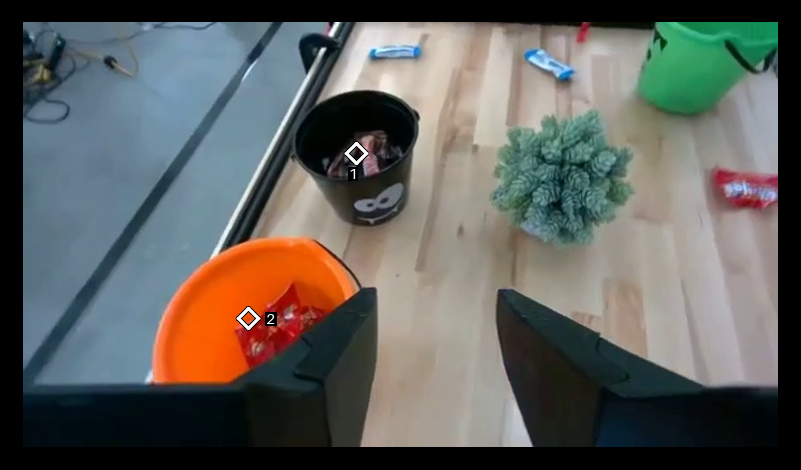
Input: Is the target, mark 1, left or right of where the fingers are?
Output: Left
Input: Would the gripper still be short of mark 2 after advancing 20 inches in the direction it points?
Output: No
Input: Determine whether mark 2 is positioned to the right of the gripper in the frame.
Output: No
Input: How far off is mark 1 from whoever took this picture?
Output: Approx. 19.2 inches
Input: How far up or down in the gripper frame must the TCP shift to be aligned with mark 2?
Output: 6.1 inches down
